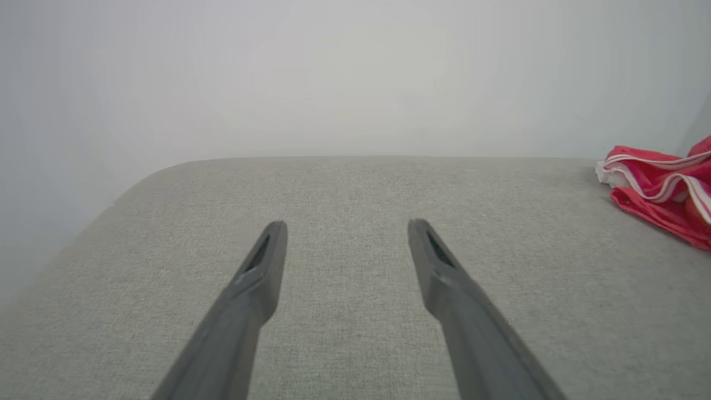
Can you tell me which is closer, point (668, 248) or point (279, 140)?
point (668, 248)

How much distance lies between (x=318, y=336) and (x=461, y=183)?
9.79 inches

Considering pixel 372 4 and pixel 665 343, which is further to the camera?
pixel 372 4

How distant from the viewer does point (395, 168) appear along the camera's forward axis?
0.408m

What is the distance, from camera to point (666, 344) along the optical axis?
20.4 cm

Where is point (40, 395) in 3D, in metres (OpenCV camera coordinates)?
(-0.205, 0.128, 0.187)

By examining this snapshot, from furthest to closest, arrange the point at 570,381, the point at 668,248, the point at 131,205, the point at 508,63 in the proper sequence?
1. the point at 508,63
2. the point at 131,205
3. the point at 668,248
4. the point at 570,381

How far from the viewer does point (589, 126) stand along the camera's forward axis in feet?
1.905

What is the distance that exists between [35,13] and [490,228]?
0.747 meters

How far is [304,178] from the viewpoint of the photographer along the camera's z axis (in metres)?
0.396

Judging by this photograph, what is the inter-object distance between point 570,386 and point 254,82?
0.555m

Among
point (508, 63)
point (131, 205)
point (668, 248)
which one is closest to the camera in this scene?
point (668, 248)

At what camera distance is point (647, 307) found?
0.224m

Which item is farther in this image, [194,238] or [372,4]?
[372,4]

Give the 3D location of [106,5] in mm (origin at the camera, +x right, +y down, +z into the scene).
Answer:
(-397, -310, 445)

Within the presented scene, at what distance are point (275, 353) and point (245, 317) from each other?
15.7 cm

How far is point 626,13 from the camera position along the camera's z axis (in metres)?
0.476

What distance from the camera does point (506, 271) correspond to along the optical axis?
0.828 ft

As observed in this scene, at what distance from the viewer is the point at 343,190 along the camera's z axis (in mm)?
363

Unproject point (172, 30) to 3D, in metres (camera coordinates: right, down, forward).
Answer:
(-0.299, -0.277, 0.470)

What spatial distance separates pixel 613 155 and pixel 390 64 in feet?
1.116

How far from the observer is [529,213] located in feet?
1.036

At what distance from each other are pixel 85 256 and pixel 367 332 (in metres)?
0.292
